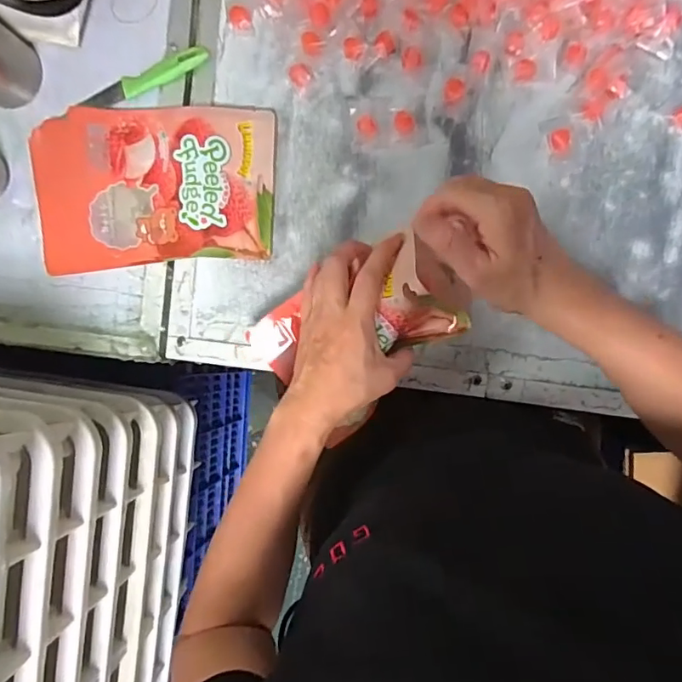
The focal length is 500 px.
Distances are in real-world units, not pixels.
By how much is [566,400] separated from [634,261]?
156 mm

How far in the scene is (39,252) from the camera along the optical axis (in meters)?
0.592

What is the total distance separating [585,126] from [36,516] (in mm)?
643

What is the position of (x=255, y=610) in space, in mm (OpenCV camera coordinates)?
(-72, 227, 407)

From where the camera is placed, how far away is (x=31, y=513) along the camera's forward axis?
445 mm

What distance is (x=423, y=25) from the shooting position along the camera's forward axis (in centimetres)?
53.4

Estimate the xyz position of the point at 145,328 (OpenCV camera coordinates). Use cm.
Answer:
(-22.1, -1.3, 57.7)

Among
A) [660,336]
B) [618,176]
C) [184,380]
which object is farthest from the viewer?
[184,380]

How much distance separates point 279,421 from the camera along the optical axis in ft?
1.372

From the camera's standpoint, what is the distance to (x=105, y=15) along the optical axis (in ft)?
1.923

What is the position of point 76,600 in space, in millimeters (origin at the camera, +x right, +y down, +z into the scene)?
(-270, 267, 502)

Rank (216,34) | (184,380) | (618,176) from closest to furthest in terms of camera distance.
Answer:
(618,176) → (216,34) → (184,380)

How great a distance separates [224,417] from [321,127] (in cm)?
69.1

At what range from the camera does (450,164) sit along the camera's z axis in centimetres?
53.5

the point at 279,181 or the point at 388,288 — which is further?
the point at 279,181

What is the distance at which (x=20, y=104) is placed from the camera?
0.608 metres

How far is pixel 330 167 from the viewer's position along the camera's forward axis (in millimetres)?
553

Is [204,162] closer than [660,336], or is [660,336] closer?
[660,336]

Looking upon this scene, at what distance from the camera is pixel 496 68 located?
0.525 m

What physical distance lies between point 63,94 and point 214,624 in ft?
1.909

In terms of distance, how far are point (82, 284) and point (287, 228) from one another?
0.244 m

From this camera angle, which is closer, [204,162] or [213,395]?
[204,162]

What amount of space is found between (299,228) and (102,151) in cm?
23.6
